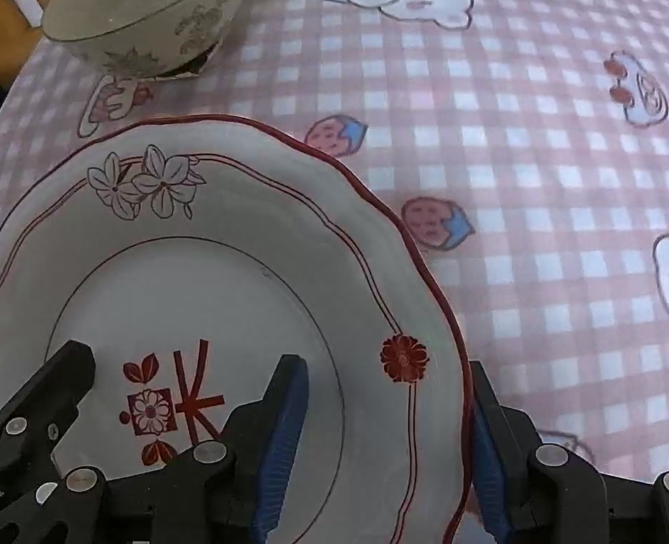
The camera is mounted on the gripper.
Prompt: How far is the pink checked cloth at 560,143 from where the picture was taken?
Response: 0.200 m

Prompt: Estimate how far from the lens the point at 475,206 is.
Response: 0.191 m

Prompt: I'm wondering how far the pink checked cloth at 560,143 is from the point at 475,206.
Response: 0.065 m

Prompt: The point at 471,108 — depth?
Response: 0.211 m

